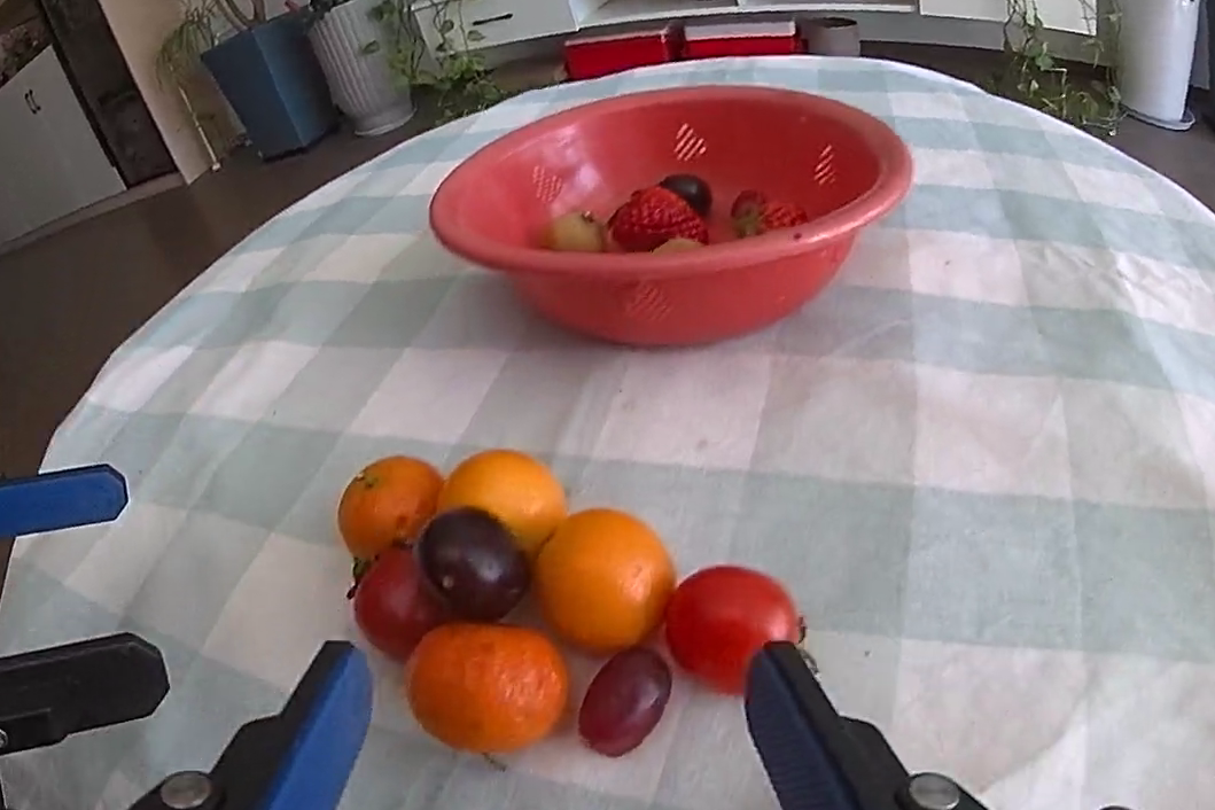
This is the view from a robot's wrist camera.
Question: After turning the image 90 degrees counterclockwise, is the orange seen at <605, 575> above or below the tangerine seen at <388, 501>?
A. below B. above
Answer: B

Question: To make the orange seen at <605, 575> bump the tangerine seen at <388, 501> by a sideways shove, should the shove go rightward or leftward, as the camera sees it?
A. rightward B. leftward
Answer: B

